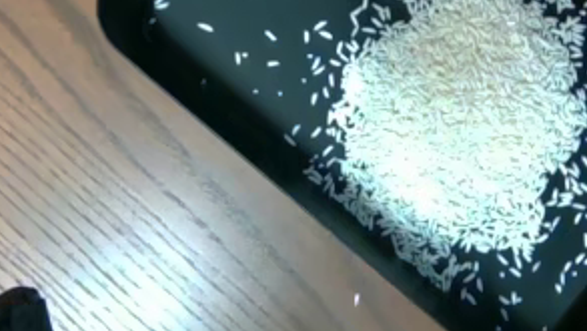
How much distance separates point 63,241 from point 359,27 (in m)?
0.172

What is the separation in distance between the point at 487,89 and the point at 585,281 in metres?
0.103

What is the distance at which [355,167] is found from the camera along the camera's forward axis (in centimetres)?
30.9

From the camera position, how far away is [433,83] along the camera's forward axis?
0.306 meters

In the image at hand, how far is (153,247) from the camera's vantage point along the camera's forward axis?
31.6cm

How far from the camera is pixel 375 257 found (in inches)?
12.19

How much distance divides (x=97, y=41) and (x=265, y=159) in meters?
0.098

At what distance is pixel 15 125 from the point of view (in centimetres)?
31.4

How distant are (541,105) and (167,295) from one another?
0.654ft

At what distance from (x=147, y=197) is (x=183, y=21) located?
0.085 meters

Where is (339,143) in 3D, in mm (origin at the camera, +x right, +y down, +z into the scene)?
(22, -11, 309)

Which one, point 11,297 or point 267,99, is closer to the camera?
point 11,297

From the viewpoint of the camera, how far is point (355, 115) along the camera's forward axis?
0.308 metres

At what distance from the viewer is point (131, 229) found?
316mm

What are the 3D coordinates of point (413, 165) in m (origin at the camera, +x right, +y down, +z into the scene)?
(0.057, 0.000, 0.308)

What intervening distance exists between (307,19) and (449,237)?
12.4 cm

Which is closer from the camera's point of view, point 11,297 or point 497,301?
point 11,297

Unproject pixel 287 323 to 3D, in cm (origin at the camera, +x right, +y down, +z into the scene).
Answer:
(-0.2, 7.3, 31.7)

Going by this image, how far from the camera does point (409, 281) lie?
31.2 centimetres

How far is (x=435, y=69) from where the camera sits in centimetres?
30.5
